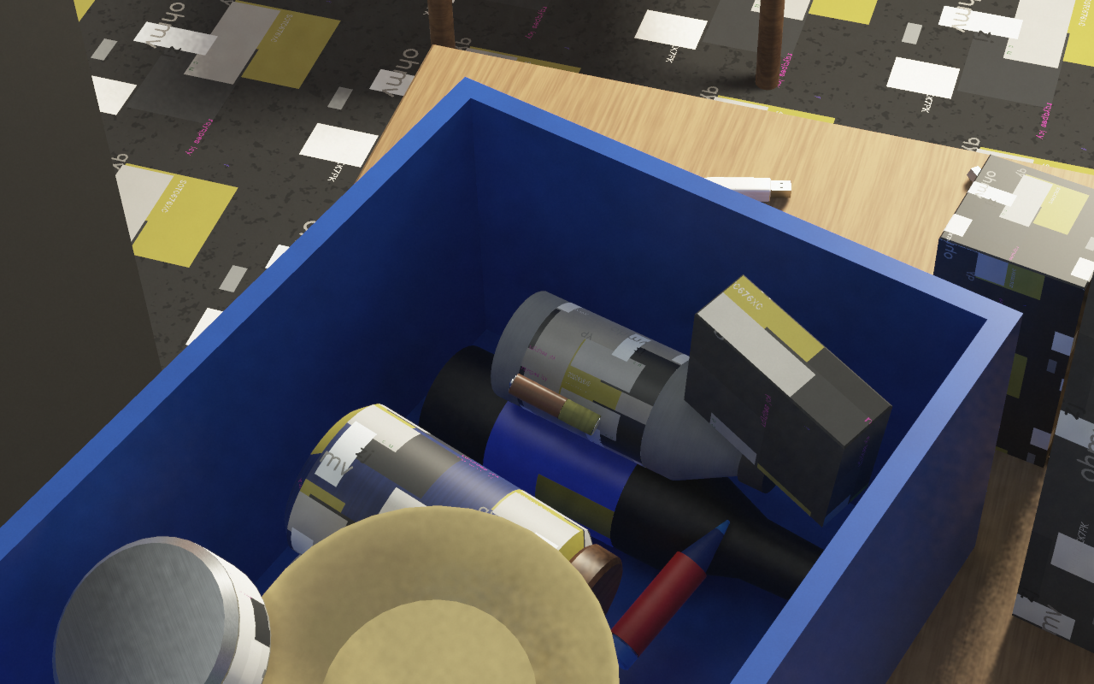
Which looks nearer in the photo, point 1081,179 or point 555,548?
point 555,548

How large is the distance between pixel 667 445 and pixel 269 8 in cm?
176.9

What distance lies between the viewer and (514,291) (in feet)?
3.697

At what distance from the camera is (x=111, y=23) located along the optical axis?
8.617ft

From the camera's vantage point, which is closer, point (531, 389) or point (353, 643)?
point (353, 643)

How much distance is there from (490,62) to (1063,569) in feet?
1.684

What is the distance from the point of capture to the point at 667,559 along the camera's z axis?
3.349 feet

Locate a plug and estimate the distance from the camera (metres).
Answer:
(756, 187), 1.225 metres

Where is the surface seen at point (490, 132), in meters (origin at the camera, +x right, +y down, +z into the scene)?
(-0.028, -0.104, 1.050)

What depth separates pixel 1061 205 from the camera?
3.387ft

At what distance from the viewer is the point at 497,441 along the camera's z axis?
1048mm

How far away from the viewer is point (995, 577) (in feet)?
3.440

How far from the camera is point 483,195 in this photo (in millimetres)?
1087

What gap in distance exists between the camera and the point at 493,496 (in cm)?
90.1

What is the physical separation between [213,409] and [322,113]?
5.200 feet

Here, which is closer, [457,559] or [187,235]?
[457,559]

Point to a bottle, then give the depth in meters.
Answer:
(609, 484), 1.022 meters

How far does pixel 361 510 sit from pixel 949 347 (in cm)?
27.6

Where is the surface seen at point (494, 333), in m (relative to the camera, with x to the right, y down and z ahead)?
(-0.029, -0.004, 1.162)
